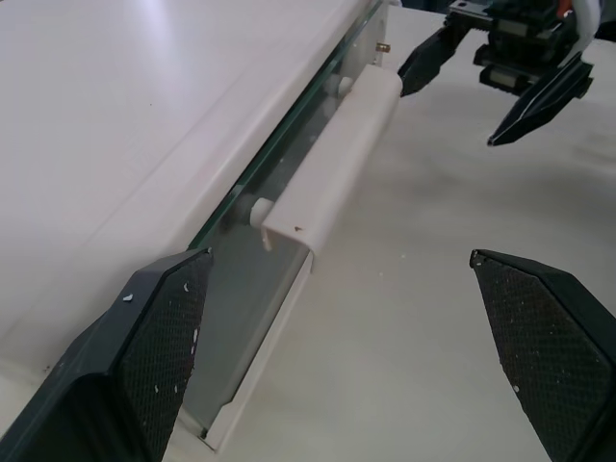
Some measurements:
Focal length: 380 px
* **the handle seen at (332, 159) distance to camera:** 16.6 cm
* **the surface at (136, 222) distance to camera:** 10.9 cm
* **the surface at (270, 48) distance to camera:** 17.7 cm
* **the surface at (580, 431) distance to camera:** 6.2 cm
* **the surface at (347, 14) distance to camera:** 20.9 cm
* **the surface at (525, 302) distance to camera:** 8.0 cm
